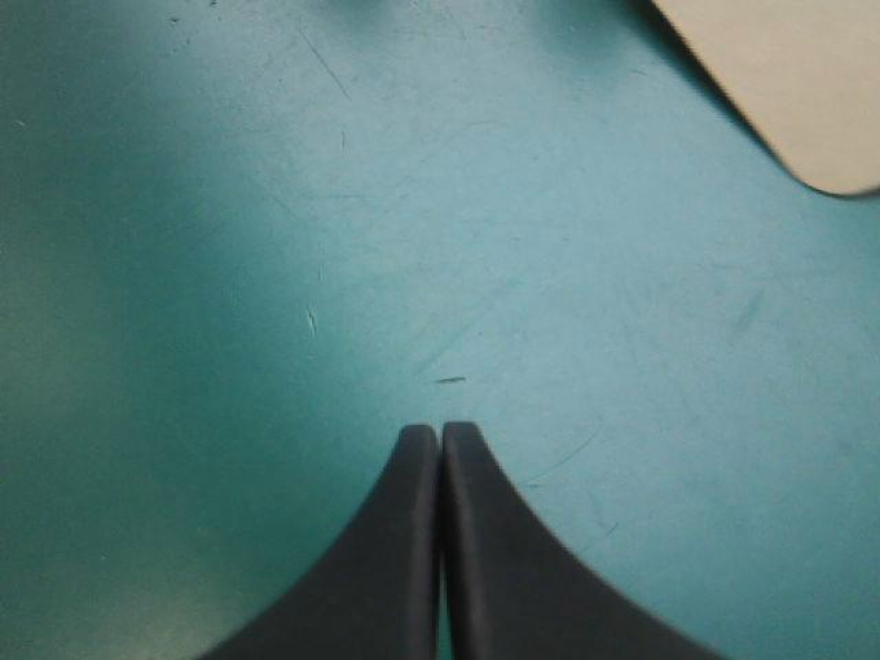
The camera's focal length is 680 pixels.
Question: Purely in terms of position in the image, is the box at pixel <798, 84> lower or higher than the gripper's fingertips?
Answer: higher

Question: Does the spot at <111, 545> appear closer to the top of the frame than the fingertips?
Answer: no

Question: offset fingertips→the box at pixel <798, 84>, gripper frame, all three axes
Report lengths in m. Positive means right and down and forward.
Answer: (0.131, -0.056, 0.156)

